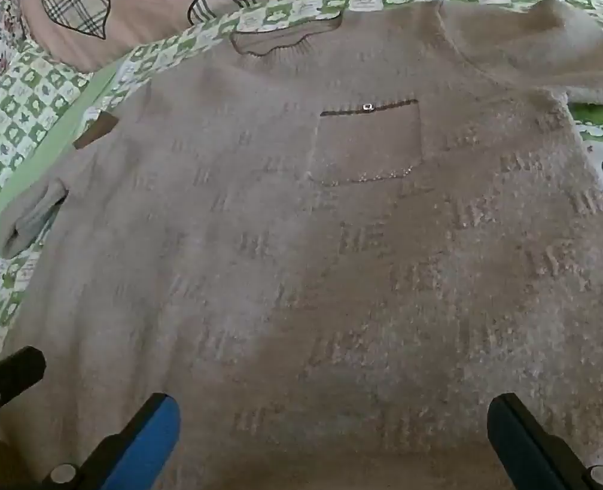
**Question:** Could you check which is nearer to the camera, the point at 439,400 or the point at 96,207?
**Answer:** Between the point at 439,400 and the point at 96,207, the lens is nearest to the point at 439,400.

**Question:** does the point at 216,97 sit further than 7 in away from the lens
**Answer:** yes

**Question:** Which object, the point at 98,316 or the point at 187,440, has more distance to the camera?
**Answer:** Between the point at 98,316 and the point at 187,440, the one lying at greater depth is the point at 98,316.

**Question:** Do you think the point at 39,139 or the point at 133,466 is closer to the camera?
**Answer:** Looking at the point at 39,139 and the point at 133,466, the camera sits closer to the point at 133,466.

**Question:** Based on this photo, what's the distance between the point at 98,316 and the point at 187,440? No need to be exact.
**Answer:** The direct distance between the point at 98,316 and the point at 187,440 works out to 5 in.

